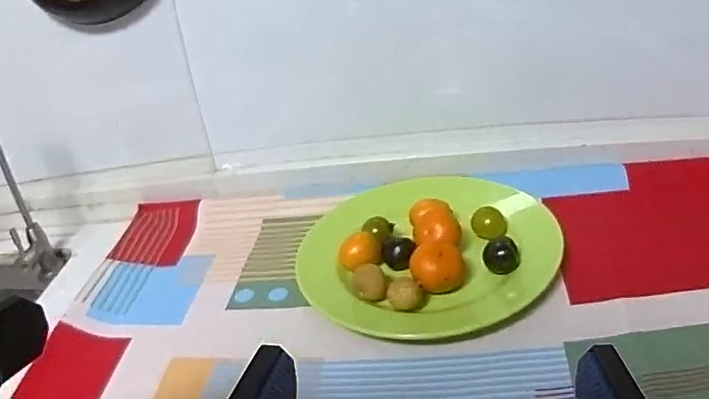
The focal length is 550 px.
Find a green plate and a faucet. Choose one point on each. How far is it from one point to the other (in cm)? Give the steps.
Green plate: at (489, 299), depth: about 39.3 cm
Faucet: at (42, 254), depth: about 50.8 cm
Gap in the image plane: about 48.6 cm
Depth gap = 50.8 - 39.3 = 11.5 cm
Straight-line distance = sqrt(gap in the image plane^2 + depth gap^2) = sqrt(48.6^2 + 11.5^2) = 49.9 cm
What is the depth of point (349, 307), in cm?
39.7
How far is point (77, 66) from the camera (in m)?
0.500
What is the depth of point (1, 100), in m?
0.515
